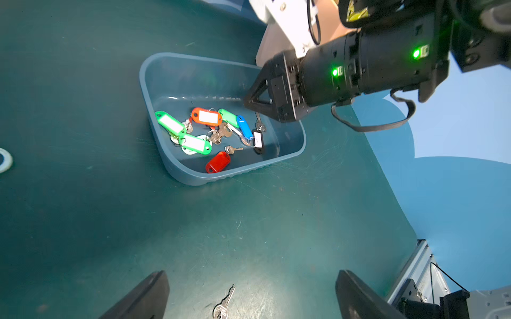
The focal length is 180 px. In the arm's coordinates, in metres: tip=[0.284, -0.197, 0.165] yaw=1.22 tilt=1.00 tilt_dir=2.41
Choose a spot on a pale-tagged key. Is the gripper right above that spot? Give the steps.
Pale-tagged key: pixel (222, 309)
Where the gripper would land: (188, 263)
Offset right in the image ≈ 0.049 m
Offset up in the image ≈ -0.048 m
Image right, in the arm's axes = (cos(yaw), sin(yaw)) = (cos(1.22), sin(1.22)) = (0.344, 0.939)
Image up, in the arm's axes = (-sin(yaw), cos(yaw)) = (-0.939, 0.344)
Move = offset right × image right + offset up × image up = 0.049 × (0.344, 0.939) + (-0.048) × (-0.939, 0.344) = (0.062, 0.029) m
Target = tip + move = (0.284, -0.197) + (0.062, 0.029) = (0.346, -0.168) m
Distance to move = √(0.062² + 0.029²) = 0.068 m
Lined up (within 0.02 m)? 0.068 ≥ 0.02, so no
